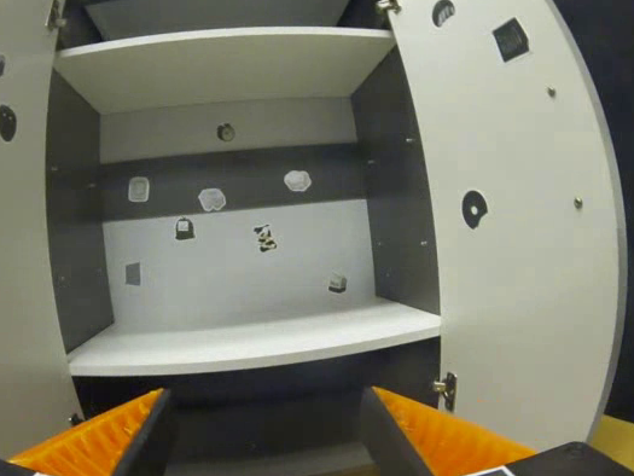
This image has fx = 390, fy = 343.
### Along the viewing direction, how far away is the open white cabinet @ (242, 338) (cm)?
Somewhere near 48.8 centimeters.

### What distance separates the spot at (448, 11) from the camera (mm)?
It's about 327 millimeters away.

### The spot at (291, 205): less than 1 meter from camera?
yes

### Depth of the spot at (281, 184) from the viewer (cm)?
About 68.9 centimeters from the camera.

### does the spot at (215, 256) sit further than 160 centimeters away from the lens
no

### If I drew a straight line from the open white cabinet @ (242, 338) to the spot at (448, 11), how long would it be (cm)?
My estimate is 51.2 centimeters.

